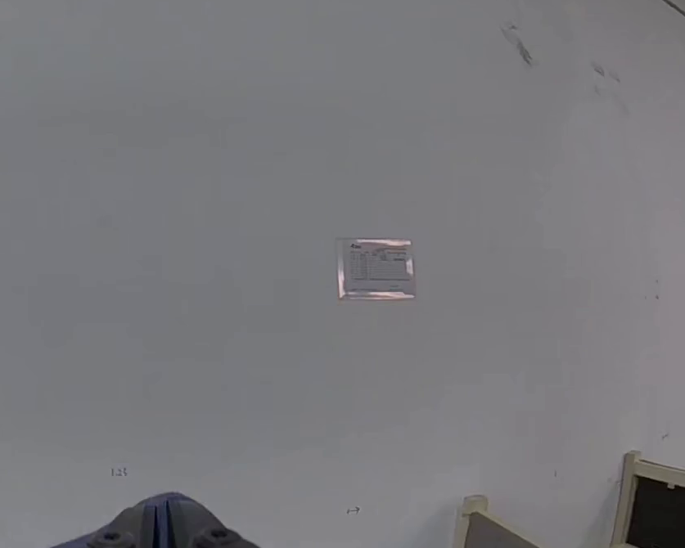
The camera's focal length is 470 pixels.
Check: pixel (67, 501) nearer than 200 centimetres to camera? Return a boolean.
true

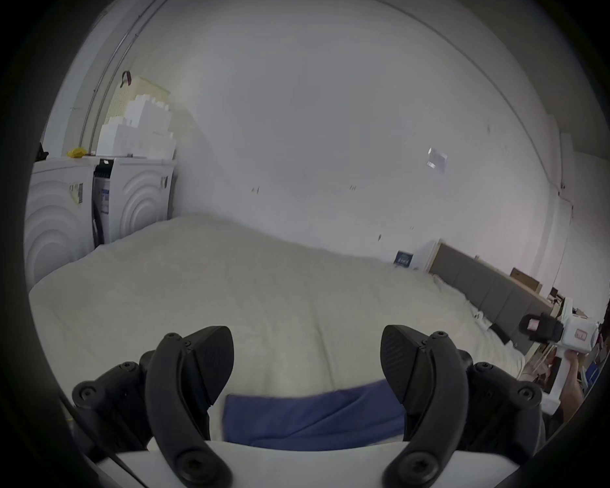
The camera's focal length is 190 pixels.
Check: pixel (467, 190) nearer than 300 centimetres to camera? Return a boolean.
true

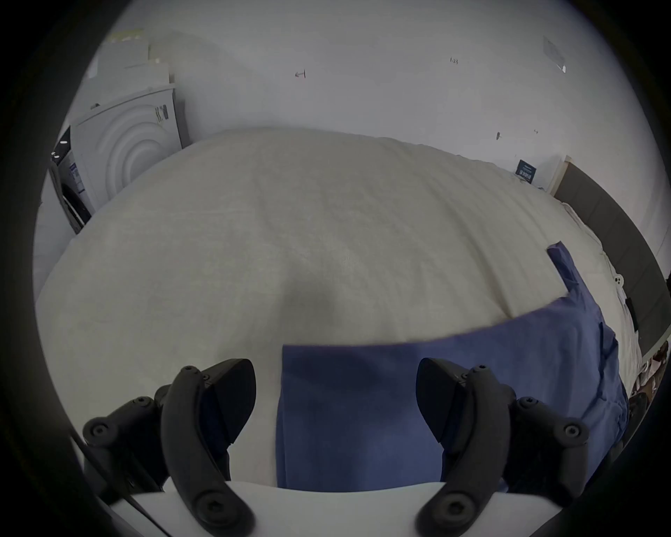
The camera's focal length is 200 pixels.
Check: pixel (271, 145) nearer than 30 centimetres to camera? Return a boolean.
false

